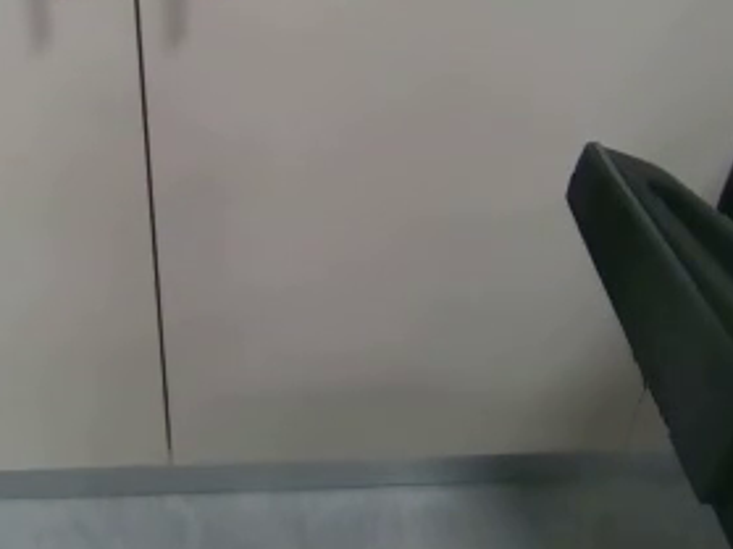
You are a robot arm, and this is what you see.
The surface at (629, 22) lies at roughly 58.4 cm from the camera.
The surface at (17, 43) lies at roughly 49.9 cm from the camera.
The surface at (605, 43) lies at roughly 59.1 cm from the camera.
